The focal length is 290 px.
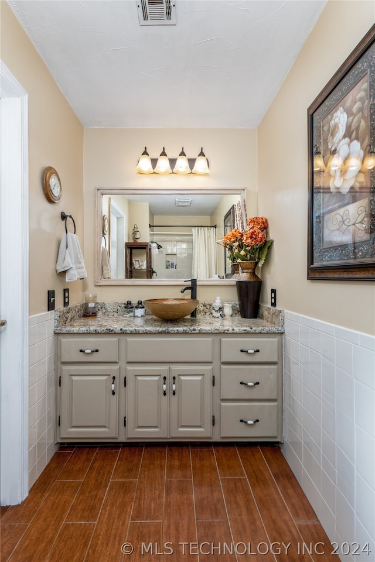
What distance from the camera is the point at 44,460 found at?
1807 mm

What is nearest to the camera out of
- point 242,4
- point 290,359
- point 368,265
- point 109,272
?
point 368,265

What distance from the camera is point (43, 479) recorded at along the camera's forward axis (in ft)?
5.62

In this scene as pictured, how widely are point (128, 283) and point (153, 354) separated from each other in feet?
2.63

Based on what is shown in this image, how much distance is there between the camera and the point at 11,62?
1.46 meters

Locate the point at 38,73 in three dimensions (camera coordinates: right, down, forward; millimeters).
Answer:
(-876, -1220, 1731)

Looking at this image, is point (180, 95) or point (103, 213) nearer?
point (180, 95)

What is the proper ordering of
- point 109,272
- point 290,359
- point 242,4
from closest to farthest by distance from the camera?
point 242,4 < point 290,359 < point 109,272

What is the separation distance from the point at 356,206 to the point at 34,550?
1969mm

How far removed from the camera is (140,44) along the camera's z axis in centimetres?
167

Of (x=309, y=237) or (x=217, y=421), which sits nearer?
(x=309, y=237)

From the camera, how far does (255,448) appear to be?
2.03 meters

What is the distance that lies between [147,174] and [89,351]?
1.57 m

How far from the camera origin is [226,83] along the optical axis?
2.00 metres

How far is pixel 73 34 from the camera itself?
161 centimetres

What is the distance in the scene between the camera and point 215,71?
188 cm

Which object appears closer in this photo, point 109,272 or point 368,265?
point 368,265

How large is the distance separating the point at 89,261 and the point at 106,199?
0.57m

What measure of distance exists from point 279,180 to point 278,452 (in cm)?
187

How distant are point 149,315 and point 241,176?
1463mm

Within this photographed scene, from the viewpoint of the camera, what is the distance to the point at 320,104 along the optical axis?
1.46 m

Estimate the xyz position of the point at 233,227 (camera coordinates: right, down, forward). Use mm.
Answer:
(407, -475, 2611)

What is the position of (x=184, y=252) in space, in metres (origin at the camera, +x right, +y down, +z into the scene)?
(-0.02, -0.25, 2.59)
